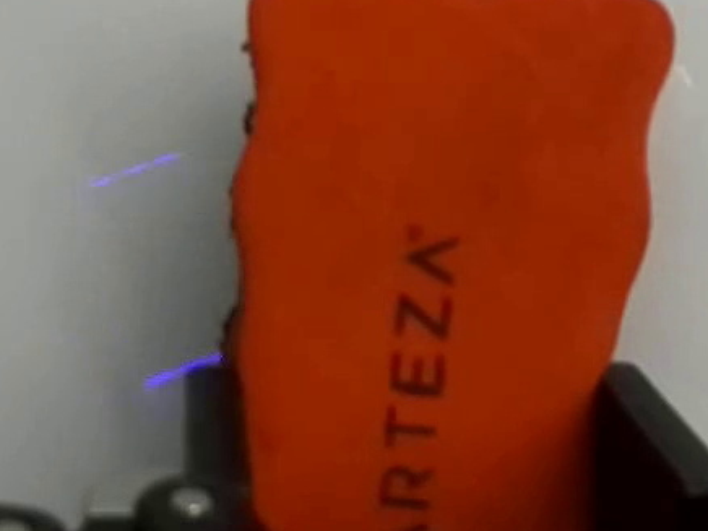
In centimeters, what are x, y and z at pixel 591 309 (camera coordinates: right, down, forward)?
(3.0, 0.6, 15.9)

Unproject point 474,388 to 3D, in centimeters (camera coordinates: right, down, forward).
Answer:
(1.5, 1.6, 15.8)

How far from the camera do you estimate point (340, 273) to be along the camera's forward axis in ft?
0.51

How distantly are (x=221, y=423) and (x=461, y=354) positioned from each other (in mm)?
33

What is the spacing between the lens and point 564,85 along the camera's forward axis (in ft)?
0.51

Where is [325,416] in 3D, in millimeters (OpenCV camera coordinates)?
(-4, 20, 156)

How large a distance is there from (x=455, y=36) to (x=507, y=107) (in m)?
0.01

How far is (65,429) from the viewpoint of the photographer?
0.20 metres

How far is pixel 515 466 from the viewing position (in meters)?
0.16

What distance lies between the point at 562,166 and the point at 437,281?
0.83 inches

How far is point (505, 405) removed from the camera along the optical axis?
159 millimetres

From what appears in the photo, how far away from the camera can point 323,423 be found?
0.513 ft

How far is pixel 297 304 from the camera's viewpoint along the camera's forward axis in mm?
155

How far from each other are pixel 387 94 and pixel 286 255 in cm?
2.4

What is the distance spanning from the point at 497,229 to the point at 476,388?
0.02 m

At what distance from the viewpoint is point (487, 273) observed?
0.16 metres

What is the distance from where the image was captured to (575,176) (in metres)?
0.16
